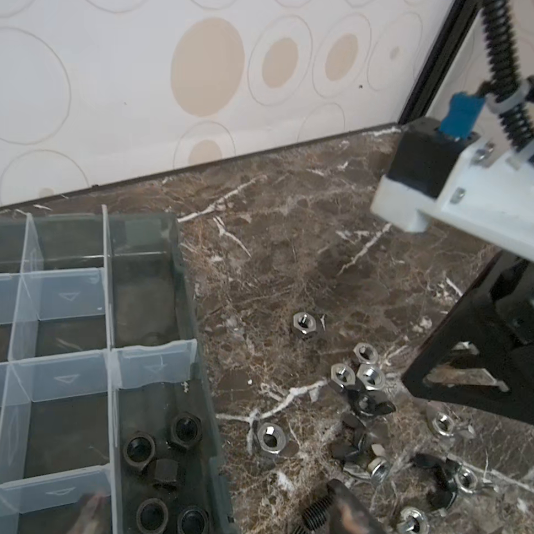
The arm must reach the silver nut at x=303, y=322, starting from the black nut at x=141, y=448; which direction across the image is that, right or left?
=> right
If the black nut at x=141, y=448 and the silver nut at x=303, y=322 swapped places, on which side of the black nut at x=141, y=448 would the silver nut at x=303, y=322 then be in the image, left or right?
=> left
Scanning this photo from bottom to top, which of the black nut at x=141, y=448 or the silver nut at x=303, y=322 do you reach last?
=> the silver nut
